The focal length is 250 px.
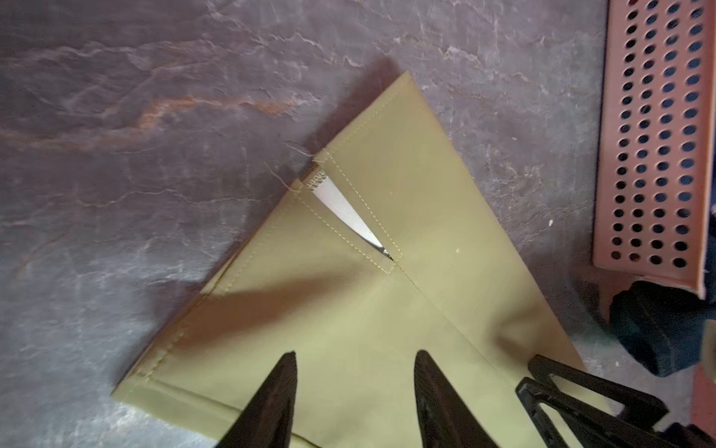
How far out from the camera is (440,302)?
19.2 centimetres

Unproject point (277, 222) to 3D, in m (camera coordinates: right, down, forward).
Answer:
(-0.048, 0.000, 0.156)

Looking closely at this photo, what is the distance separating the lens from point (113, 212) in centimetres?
12.9

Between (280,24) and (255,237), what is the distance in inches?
4.94

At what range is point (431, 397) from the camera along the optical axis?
0.240ft

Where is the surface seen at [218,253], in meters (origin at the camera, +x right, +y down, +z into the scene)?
(-0.080, 0.017, 0.148)

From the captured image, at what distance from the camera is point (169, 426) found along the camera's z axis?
140 mm

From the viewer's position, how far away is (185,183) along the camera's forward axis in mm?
140

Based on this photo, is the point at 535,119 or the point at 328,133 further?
the point at 535,119

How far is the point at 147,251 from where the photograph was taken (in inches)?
5.29

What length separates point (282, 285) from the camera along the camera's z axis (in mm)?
155

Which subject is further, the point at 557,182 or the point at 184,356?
the point at 557,182

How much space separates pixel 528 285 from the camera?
232 millimetres

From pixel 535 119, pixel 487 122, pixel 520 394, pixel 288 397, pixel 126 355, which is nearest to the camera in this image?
pixel 288 397

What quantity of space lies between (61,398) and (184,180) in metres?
0.114

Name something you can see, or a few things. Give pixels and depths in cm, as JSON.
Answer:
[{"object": "hem slit", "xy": [345, 210], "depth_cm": 16.6}]

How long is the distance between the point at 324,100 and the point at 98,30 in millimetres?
116

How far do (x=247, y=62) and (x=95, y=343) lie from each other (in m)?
0.163
